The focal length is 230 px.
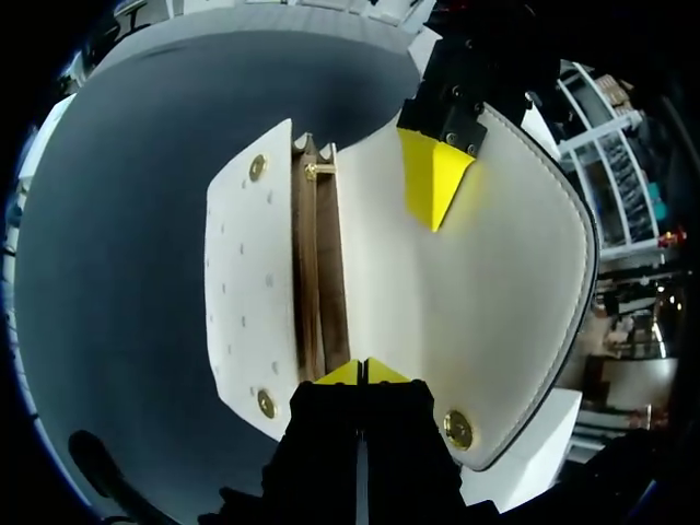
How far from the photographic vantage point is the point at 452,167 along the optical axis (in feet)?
0.249

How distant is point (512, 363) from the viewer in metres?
0.067

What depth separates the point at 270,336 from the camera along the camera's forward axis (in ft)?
0.361

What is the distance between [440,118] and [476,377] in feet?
0.328

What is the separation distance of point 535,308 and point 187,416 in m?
0.324

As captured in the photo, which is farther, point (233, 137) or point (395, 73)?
point (395, 73)

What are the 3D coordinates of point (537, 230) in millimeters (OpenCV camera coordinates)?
(59, -14, 61)

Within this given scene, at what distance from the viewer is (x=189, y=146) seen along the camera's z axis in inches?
8.18

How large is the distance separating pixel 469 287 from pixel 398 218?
0.050 meters

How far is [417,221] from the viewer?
105mm

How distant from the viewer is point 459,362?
0.088 meters

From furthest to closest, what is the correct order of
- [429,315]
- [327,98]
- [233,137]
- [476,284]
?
1. [327,98]
2. [233,137]
3. [429,315]
4. [476,284]

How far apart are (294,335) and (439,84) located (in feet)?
0.400

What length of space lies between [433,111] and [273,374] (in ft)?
0.460

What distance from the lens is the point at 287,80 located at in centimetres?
27.0

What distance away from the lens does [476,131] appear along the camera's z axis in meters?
0.067

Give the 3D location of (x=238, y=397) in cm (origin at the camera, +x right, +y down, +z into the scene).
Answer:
(-9.2, 9.4, 13.8)

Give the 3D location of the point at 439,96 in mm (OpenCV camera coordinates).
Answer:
(27, -62, 61)

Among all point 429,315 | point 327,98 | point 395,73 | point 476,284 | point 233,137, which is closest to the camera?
point 476,284

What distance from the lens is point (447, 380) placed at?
0.092 metres

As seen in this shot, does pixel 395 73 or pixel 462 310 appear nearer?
pixel 462 310

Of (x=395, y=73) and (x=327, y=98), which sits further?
(x=395, y=73)

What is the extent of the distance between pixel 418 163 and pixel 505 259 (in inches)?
1.92
